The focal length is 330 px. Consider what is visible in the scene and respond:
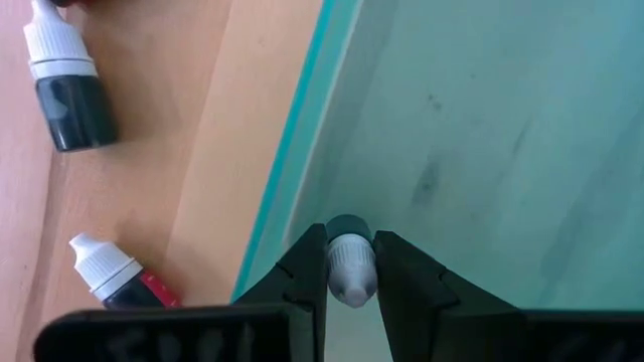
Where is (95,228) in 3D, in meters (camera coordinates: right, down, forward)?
(-0.093, 0.018, 0.131)

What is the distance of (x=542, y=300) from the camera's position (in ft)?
0.471

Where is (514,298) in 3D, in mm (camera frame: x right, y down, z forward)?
(84, 50, 143)

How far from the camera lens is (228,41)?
117 mm

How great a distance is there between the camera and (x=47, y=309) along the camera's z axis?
138mm

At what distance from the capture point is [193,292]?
13.8cm

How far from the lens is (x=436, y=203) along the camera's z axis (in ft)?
0.434

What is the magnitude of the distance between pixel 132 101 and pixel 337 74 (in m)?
0.077

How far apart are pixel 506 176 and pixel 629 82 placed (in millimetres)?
57

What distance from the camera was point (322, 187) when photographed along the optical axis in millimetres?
130

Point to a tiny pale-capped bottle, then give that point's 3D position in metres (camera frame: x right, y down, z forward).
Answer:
(349, 263), at (0.007, 0.022, 0.090)

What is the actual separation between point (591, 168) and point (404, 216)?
7.8cm

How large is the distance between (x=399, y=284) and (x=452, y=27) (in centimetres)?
9.6

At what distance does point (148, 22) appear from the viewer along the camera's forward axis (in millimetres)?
115

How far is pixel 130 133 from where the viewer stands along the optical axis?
123 millimetres
